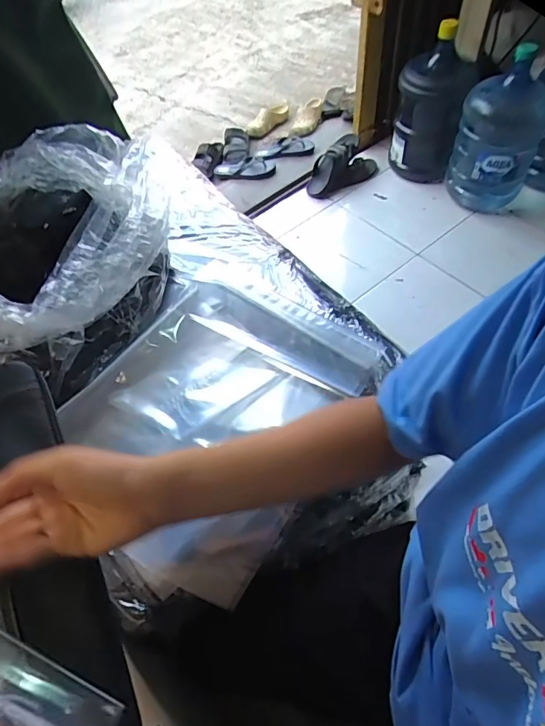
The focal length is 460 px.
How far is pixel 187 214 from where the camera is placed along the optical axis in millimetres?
873

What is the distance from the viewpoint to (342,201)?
5.600ft

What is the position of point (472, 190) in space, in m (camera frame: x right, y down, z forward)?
(0.682, -0.588, 1.560)

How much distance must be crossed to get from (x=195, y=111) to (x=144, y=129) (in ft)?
0.963

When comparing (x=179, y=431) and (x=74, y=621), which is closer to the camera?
(x=74, y=621)

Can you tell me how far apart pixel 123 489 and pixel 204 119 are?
2467 millimetres

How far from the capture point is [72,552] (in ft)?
1.077

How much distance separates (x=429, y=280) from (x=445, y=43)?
0.709m

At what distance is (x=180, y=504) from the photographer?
342 mm

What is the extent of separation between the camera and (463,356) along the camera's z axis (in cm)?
32.3

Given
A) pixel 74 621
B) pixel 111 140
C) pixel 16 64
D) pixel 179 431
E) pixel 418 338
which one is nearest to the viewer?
pixel 74 621

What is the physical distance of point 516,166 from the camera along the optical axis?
4.759ft

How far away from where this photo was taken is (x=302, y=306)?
2.248ft

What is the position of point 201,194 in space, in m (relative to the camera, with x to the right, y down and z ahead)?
(-0.142, -0.338, 0.919)

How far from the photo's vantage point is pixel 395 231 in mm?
1610

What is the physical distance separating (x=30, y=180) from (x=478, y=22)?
4.604ft

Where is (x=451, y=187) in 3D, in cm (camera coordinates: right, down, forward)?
(64.7, -63.4, 165.3)

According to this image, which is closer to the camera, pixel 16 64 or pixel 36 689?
pixel 36 689

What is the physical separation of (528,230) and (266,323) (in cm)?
133.9

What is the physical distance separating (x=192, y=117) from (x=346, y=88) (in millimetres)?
815

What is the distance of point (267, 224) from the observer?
1.697 meters

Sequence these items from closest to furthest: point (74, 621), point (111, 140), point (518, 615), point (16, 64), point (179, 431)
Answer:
point (518, 615) → point (74, 621) → point (179, 431) → point (111, 140) → point (16, 64)
